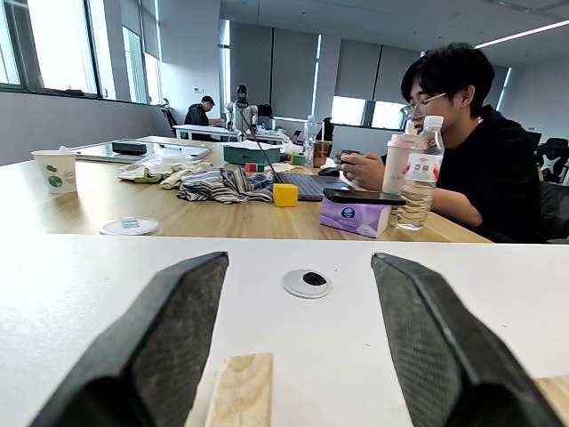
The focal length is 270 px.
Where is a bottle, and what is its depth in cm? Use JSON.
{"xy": [423, 165], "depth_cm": 53.7}
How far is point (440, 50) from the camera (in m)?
0.76
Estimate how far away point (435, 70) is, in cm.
76.1
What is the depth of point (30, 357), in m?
0.20
